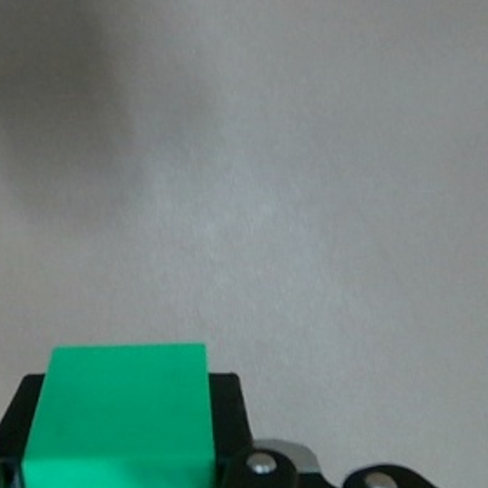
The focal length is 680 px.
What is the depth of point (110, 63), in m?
0.25
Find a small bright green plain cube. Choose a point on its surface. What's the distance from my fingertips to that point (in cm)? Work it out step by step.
Where the fingertips would meet: at (130, 408), depth: about 16.4 cm
Small bright green plain cube: at (119, 457), depth: about 11.7 cm
Ahead = object depth - fingertip depth = 11.7 - 16.4 = -4.7 cm
Right of the fingertips: about 0.1 cm
Down from the fingertips: about -0.9 cm
Total distance = sqrt(ahead^2 + right^2 + down^2) = sqrt((-4.7)^2 + 0.1^2 + (-0.9)^2) = 4.8 cm
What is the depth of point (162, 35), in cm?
25.3
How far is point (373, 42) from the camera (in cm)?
26.0
